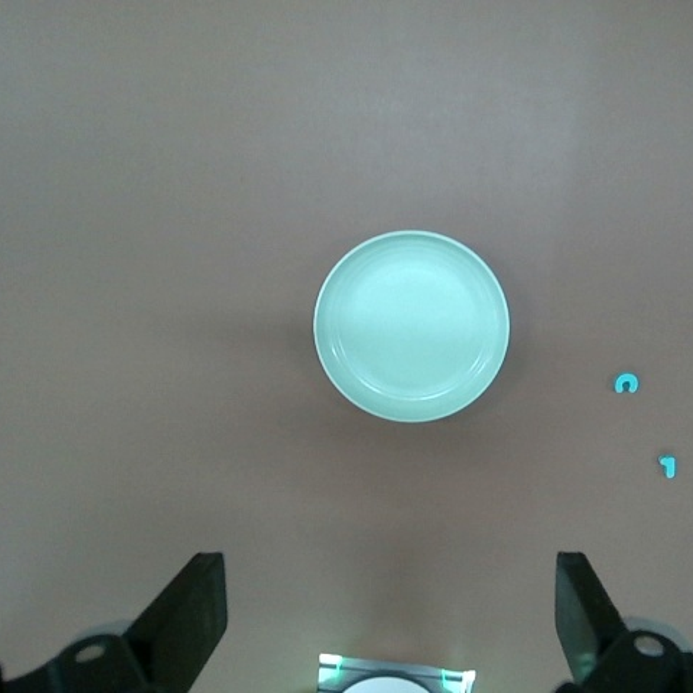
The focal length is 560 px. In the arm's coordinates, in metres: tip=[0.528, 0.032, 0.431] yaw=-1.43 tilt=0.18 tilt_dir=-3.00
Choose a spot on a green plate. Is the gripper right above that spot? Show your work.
Green plate: pixel (412, 325)
Where the gripper would land: (416, 301)
Error right in the picture ≈ -0.006 m
Error up in the picture ≈ -0.025 m
Picture right, in the arm's axes = (cos(yaw), sin(yaw)) = (cos(-1.43), sin(-1.43)) = (0.140, -0.990)
Picture up, in the arm's axes = (-sin(yaw), cos(yaw)) = (0.990, 0.140)
Move = error right × picture right + error up × picture up = -0.006 × (0.140, -0.990) + (-0.025) × (0.990, 0.140) = (-0.026, 0.002) m
Target = tip + move = (0.528, 0.032) + (-0.026, 0.002) = (0.502, 0.034) m
Distance to move = √((-0.026)² + 0.002²) = 0.026 m
Lined up (within 0.02 m)? 0.026 ≥ 0.02, so no
